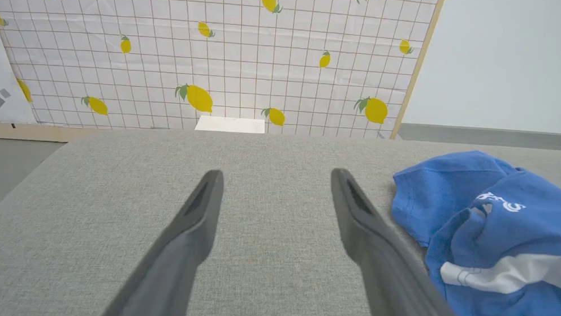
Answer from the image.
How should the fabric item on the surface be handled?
Grasp a raised fold gently and lift it slowly so that the cloth does not snag.
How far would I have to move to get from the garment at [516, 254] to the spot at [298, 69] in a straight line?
29.8 inches.
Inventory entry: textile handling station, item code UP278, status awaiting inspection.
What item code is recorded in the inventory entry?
UP278
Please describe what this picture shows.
Two dark gripper fingers extend over a grey textured surface with a crumpled blue fabric item on the right and a white backdrop patterned with a grid and yellow lemons behind it.
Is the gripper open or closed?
It is open.
